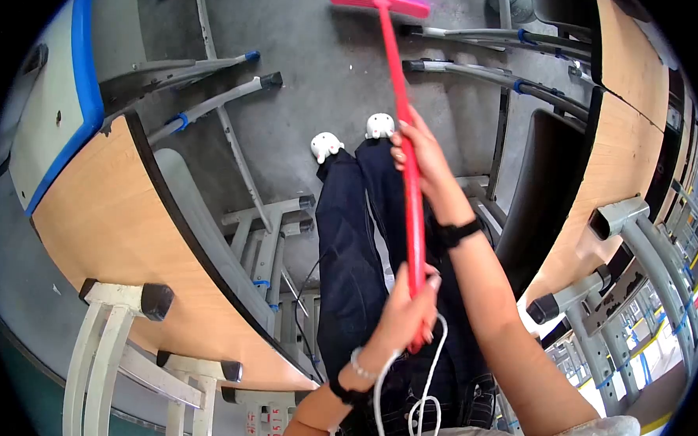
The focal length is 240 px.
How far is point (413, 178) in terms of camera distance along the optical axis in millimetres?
320

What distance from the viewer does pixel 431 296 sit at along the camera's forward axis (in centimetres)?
26.9

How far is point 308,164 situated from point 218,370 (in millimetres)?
776

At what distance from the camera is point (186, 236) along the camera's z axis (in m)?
0.20

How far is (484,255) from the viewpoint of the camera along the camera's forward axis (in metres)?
0.28

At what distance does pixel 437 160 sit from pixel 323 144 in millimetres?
603

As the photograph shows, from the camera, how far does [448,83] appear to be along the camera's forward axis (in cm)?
76.8

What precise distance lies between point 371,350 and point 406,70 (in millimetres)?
841

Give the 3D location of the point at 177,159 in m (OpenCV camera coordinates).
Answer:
(-0.257, -0.093, 0.290)

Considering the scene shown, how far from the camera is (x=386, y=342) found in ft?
0.83

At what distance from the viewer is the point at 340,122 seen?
2.810ft

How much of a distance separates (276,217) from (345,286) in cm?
52.3

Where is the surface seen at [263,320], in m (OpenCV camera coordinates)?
(-0.190, 0.222, 0.475)

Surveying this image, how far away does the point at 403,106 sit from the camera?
36.0 centimetres

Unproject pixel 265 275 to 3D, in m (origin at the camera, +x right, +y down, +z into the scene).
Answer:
(-0.265, 0.177, 0.716)

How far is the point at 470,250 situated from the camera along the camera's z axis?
289 mm

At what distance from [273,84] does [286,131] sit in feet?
0.63
